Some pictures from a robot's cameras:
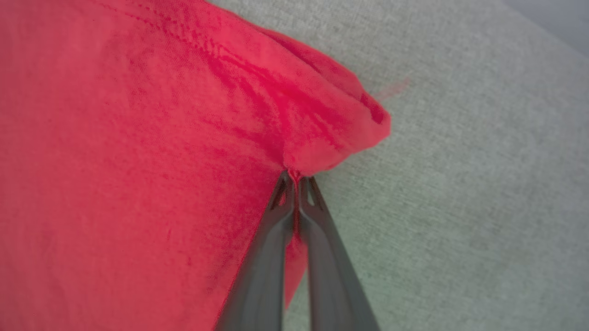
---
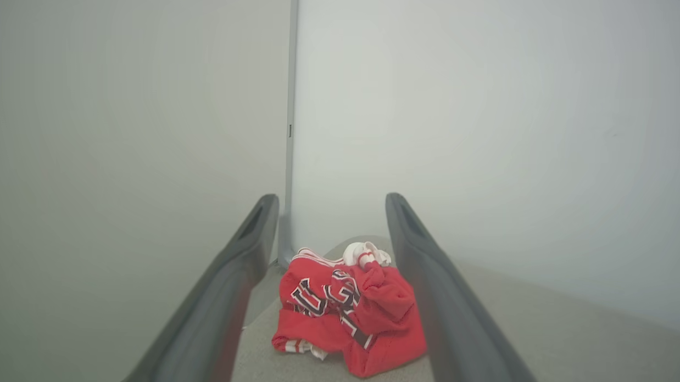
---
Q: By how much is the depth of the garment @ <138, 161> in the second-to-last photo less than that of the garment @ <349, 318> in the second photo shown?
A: 7.8 in
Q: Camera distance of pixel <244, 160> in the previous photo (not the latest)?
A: 4.0 in
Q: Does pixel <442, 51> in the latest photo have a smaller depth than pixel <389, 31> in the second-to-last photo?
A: no
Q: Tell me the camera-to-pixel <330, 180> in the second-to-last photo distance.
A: 3.8 in
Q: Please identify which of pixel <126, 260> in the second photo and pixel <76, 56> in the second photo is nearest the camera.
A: pixel <76, 56> in the second photo
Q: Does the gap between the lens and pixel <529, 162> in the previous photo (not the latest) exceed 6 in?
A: no
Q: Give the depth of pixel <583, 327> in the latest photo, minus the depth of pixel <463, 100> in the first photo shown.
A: 9.9 in
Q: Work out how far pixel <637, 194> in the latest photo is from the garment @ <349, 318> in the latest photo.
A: 22.0 in
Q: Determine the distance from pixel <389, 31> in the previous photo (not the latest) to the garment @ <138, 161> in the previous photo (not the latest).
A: 4.8 in
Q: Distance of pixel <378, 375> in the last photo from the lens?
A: 10.9 in
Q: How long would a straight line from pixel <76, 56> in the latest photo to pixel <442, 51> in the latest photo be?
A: 24.6 in
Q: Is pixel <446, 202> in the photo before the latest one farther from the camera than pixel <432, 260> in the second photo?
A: yes
